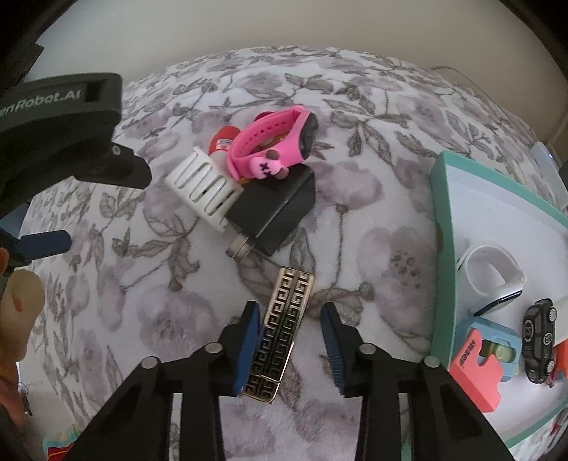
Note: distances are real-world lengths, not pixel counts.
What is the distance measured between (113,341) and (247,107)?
255 millimetres

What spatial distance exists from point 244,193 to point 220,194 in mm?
18

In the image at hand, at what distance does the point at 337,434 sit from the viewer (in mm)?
96

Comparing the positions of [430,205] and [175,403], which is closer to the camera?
[175,403]

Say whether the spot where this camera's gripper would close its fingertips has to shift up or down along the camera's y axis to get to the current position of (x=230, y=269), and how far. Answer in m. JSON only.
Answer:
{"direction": "up", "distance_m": 0.024}

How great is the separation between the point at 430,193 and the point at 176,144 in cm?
25.2

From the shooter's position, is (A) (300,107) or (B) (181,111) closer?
(A) (300,107)

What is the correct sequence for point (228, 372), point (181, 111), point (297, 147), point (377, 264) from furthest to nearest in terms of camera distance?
point (181, 111), point (377, 264), point (297, 147), point (228, 372)

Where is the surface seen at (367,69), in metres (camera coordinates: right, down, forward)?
(0.116, -0.263, 0.221)

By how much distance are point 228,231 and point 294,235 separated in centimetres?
4.8

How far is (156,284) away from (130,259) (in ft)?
0.14

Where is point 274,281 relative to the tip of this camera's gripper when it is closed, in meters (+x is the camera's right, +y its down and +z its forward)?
(-0.010, -0.017, 0.006)

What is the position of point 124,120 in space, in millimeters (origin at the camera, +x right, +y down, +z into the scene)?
(-305, -242, 265)

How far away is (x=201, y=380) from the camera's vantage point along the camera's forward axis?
0.193 feet

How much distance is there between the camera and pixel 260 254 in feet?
0.47

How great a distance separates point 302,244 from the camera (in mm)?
142

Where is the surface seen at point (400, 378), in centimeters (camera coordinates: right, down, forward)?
(4.1, 4.7, 6.2)

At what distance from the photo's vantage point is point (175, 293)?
0.14m

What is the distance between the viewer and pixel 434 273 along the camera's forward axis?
12.4 centimetres

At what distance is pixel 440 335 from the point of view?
97 mm

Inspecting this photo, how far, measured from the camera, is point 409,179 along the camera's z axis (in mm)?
151

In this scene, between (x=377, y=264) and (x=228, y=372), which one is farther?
(x=377, y=264)

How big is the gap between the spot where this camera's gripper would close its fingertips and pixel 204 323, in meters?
0.06

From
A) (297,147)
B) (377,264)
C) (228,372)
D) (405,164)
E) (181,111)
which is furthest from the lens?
(181,111)

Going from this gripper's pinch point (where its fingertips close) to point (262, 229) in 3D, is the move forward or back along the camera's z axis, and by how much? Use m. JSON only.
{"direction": "back", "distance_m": 0.019}

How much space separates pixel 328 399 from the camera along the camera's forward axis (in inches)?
4.19

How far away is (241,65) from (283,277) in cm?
35.8
